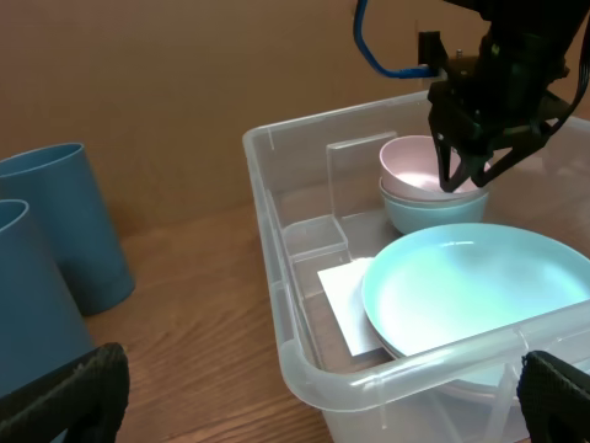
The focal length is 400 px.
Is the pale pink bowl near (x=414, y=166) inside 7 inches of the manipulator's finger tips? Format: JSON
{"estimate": false}
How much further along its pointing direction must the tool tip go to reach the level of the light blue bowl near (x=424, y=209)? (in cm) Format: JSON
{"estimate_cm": 27.5}
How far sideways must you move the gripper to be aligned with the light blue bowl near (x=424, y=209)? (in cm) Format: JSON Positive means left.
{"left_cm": -9.2}
